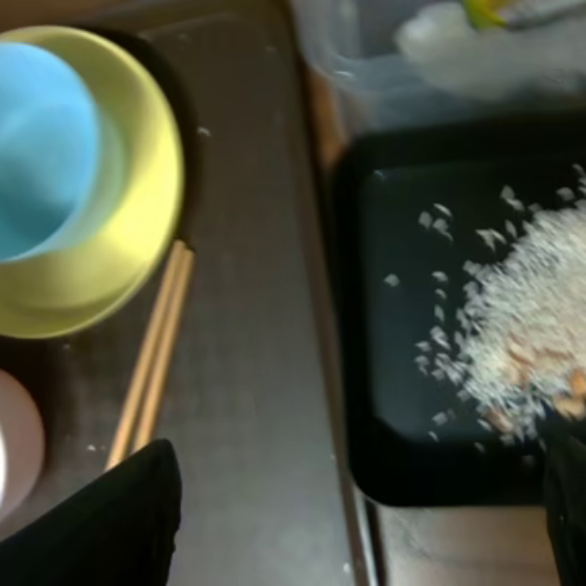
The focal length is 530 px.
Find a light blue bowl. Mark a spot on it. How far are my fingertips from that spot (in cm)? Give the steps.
Where the fingertips would meet: at (350, 484), depth ≈ 9.5 cm
Light blue bowl: at (0, 131), depth ≈ 32.4 cm
Forward = object depth - fingertip depth = 32.4 - 9.5 = 22.9 cm
Right of the fingertips ≈ -21.7 cm
Down from the fingertips ≈ -13.4 cm
Straight-line distance = sqrt(forward^2 + right^2 + down^2) = sqrt(22.9^2 + (-21.7)^2 + (-13.4)^2) = 34.3 cm
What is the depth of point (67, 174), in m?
0.324
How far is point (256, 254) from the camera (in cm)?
30.9
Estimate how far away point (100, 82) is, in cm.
31.7
